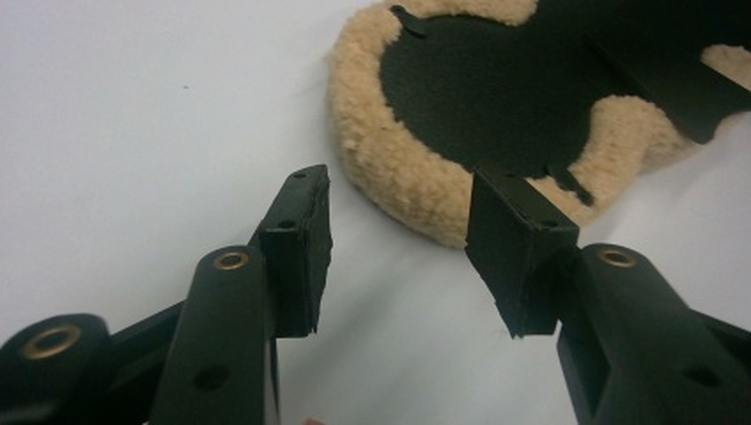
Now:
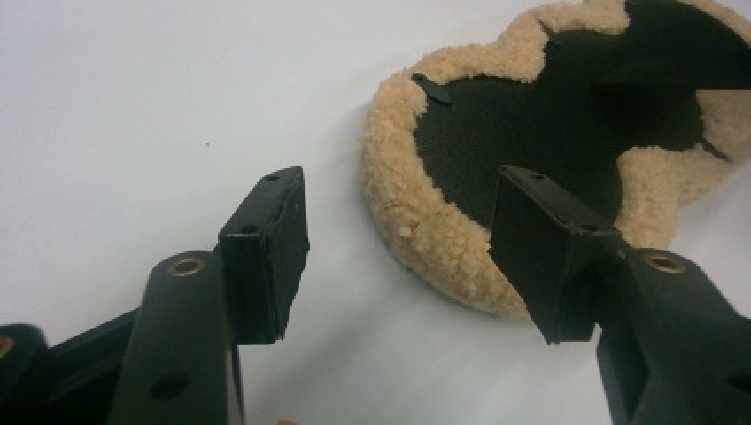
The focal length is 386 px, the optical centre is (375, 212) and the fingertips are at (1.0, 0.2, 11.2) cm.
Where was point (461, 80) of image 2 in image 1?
[442, 16]
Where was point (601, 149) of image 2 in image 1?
[575, 95]
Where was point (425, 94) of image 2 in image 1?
[401, 25]
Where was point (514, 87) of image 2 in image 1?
[497, 28]
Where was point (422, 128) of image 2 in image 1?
[390, 54]
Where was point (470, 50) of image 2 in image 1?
out of view
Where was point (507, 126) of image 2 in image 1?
[484, 63]
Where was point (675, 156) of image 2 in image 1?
[654, 108]
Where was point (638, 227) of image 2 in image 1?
[592, 168]
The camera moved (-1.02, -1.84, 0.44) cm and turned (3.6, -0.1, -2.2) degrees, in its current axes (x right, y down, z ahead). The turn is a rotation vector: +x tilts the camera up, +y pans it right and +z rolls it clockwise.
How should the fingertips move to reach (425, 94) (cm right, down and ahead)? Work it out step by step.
In image 1: (401, 25)
Lens distortion: small
Without the rotation = (401, 25) rotated by (-3.6, 0.1, 2.2) degrees = (407, 55)
Parallax in y = 55 − 94 = -39 px
Pixels from centre = 55 − 212 = -157 px
Depth = (focal length × move down − pixels from centre × move ahead) / parallax = (386 × (-1.84) − (-157) × 0.44) / (-39) = (-710.24 − (-69.08)) / (-39) = -641.16 / (-39) = 16.4 cm
Right of the camera = (x − centre x) × depth / focal length = (425 − 375) × 16.4 / 386 = 2.1 cm
Down from the camera = (y − centre y) × depth / focal length = (94 − 212) × 16.4 / 386 = -5.0 cm
Offset = (right, down, depth) − fingertips = (2.1, -5.0, 16.4) − (1.0, 0.2, 11.2) = (1.1, -5.2, 5.2) cm
If I closed now, would that point be between the fingertips? no
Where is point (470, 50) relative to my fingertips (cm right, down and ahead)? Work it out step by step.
In image 1: out of view, so can't triangulate
Depth by eye ≈ 18.4 cm
Right of the camera = (x − centre x) × depth / focal length = (470 − 375) × 18.4 / 386 = 4.5 cm
Down from the camera = (y − centre y) × depth / focal length = (50 − 212) × 18.4 / 386 = -7.7 cm
Offset = (right, down, depth) − fingertips = (4.5, -7.7, 18.4) − (1.0, 0.2, 11.2) = (3.5, -7.9, 7.2) cm
If I closed now, would that point be between the fingertips? no
